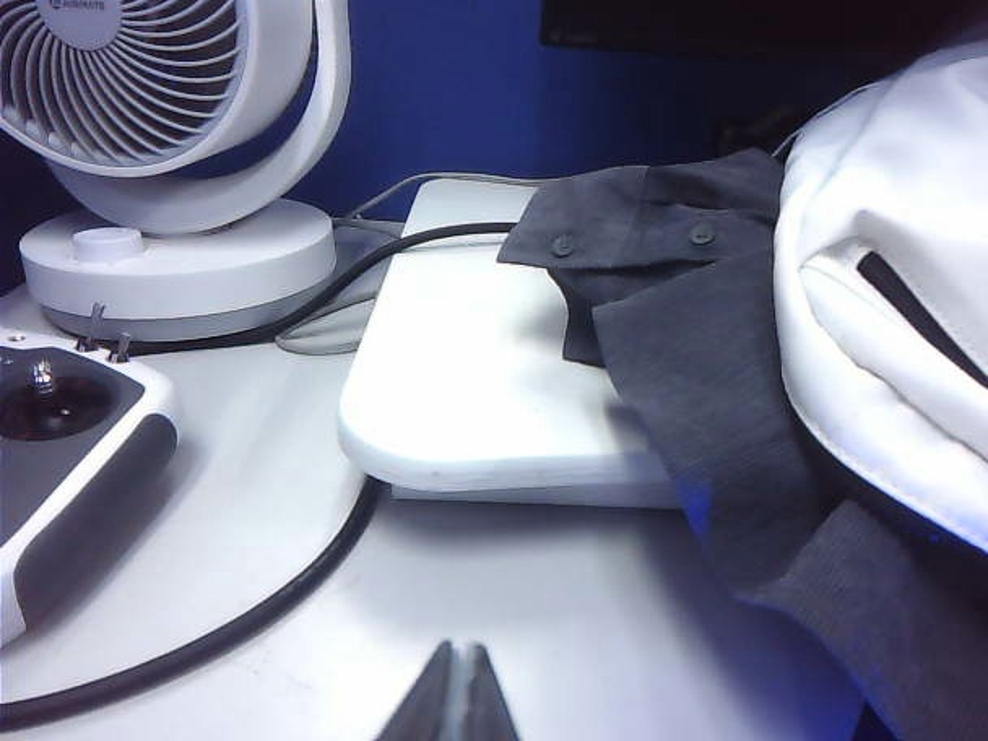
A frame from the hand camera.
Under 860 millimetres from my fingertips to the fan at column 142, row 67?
yes
